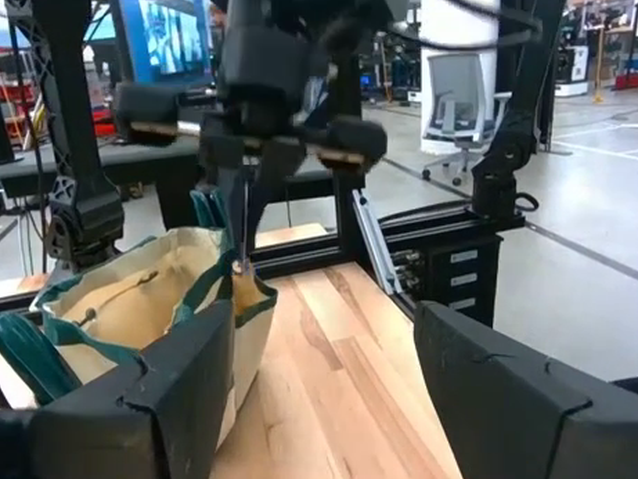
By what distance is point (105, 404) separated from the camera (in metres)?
0.057

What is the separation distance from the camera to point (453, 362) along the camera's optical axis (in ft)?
0.292

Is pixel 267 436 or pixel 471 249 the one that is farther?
pixel 471 249

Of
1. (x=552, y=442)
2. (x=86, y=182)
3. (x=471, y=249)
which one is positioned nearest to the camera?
(x=552, y=442)

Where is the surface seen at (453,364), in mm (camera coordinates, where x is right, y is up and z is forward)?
(26, -24, 89)

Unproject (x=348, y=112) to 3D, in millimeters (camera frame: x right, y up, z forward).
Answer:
(36, 162, 580)

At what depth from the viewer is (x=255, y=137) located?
285mm

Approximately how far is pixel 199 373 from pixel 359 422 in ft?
1.168

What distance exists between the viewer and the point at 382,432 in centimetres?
38.7

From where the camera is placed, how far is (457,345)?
0.088 metres

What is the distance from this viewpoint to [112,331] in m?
0.320

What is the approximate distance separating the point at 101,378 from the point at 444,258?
0.709 meters

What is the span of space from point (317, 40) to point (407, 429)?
31.9 centimetres

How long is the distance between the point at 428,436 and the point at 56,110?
489 millimetres

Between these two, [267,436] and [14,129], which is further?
[14,129]

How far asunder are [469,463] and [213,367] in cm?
5.1

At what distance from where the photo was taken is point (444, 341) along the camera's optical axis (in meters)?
0.093

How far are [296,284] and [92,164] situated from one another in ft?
1.052

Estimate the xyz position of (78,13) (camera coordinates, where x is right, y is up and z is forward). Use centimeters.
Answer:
(-25.2, 23.7, 44.9)

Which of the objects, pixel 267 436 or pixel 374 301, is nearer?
pixel 267 436

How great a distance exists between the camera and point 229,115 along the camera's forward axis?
0.915 feet

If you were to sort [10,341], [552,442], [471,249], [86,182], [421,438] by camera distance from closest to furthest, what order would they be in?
[552,442] → [10,341] → [421,438] → [86,182] → [471,249]

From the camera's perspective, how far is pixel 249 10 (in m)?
0.281
